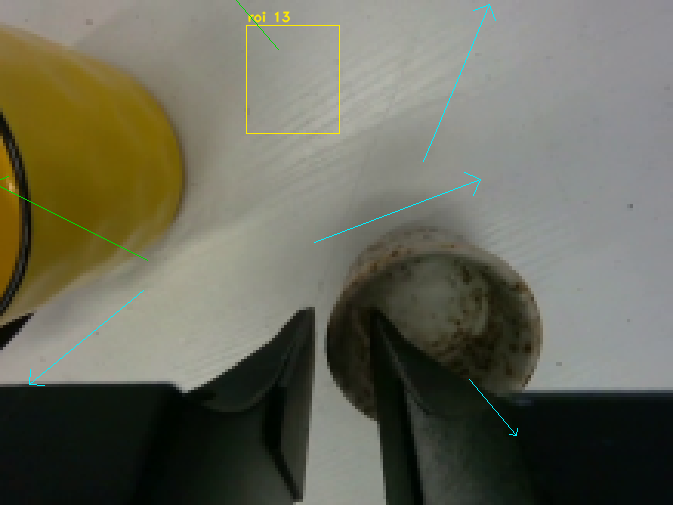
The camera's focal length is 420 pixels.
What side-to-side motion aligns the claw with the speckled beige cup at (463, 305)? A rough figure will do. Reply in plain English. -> The left/right gap between the gripper fingers and the speckled beige cup at (463, 305) measures 49 mm to the right.
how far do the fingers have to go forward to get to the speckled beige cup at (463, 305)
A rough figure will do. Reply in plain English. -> For the fingertips to be even with the speckled beige cup at (463, 305), the arm must advance 10 mm.
